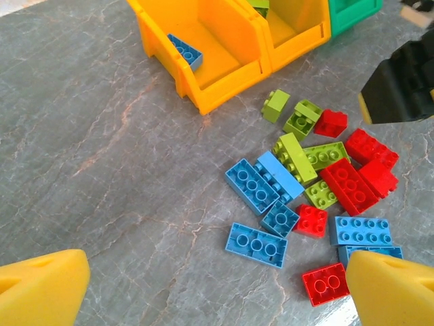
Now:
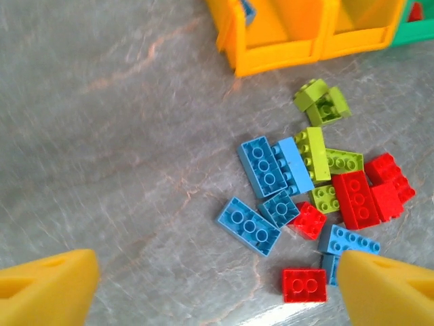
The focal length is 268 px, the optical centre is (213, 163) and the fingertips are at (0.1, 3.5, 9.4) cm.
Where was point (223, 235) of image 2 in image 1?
[236, 260]
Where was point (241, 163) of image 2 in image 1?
[232, 189]
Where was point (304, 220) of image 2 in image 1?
[306, 222]
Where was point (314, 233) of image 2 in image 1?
[320, 231]
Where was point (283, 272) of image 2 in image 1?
[302, 278]
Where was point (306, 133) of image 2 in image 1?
[281, 142]
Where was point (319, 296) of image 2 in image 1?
[344, 290]
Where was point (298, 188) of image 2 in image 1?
[289, 195]
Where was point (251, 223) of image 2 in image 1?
[257, 241]
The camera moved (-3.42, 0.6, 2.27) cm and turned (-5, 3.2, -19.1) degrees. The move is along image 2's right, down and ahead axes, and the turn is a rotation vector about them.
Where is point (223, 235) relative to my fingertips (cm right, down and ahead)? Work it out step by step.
Match in image 1: (236, 260)
Lens distortion: small
Without the rotation = (236, 260) rotated by (5, -3.2, 19.1) degrees = (193, 234)
Shift in x = 193 - 223 = -30 px
Pixels from centre = 193 - 213 = -20 px
Depth = (focal length · move right - pixels from centre · move ahead) / shift = (268 · (-3.42) - (-20) · 2.27) / (-30) = (-916.56 - (-45.4)) / (-30) = -871.16 / (-30) = 29.0 cm
Right of the camera = (x - centre x) · depth / focal length = (223 - 213) · 29.0 / 268 = 1.1 cm
Down from the camera = (y - centre y) · depth / focal length = (235 - 163) · 29.0 / 268 = 7.8 cm
From the fingertips = (right, down, depth) - fingertips = (1.1, 7.8, 29.0) - (0.1, 3.5, 9.4) = (1.0, 4.3, 19.6) cm
Between the fingers? no
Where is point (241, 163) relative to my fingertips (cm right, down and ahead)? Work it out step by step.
Match in image 1: (232, 189)
Lens distortion: small
Without the rotation = (232, 189) rotated by (5, -3.2, 19.1) degrees = (212, 168)
Shift in x = 212 - 241 = -29 px
Pixels from centre = 212 - 213 = -1 px
Depth = (focal length · move right - pixels from centre · move ahead) / shift = (268 · (-3.42) - (-1) · 2.27) / (-29) = (-916.56 - (-2.27)) / (-29) = -914.29 / (-29) = 31.5 cm
Right of the camera = (x - centre x) · depth / focal length = (241 - 213) · 31.5 / 268 = 3.3 cm
Down from the camera = (y - centre y) · depth / focal length = (163 - 163) · 31.5 / 268 = 0.0 cm
From the fingertips = (right, down, depth) - fingertips = (3.3, 0.0, 31.5) - (0.1, 3.5, 9.4) = (3.2, -3.5, 22.1) cm
Between the fingers? no
